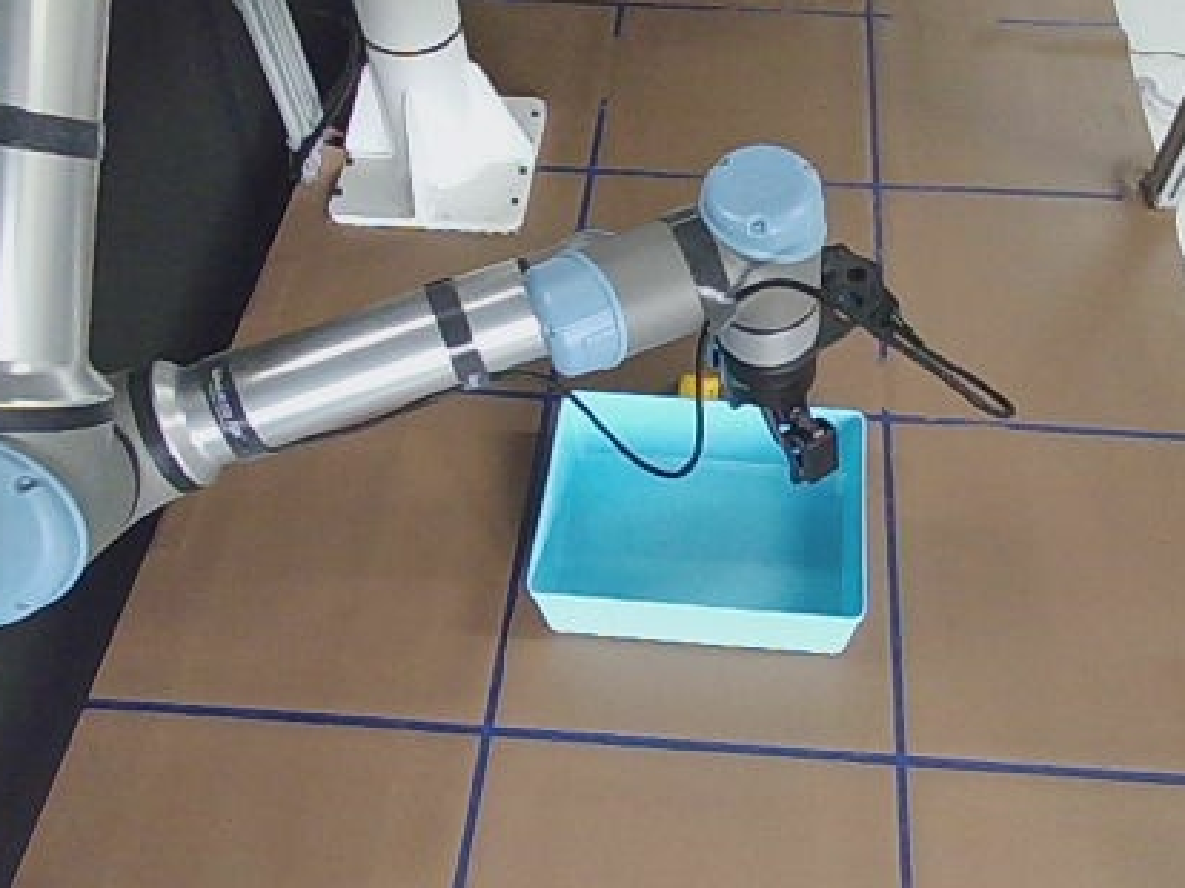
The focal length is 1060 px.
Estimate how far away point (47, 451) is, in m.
0.58
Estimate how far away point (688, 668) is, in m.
1.06
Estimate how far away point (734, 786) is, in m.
0.99
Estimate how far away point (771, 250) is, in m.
0.64
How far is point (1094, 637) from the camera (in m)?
1.08
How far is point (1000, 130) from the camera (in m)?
1.53
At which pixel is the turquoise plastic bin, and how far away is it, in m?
(731, 551), 1.129 m
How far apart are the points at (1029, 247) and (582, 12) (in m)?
0.81
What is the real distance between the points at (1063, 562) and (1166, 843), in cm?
29.1
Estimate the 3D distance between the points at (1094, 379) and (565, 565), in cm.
67.1
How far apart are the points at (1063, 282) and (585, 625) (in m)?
0.77
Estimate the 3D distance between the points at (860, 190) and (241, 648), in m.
0.97
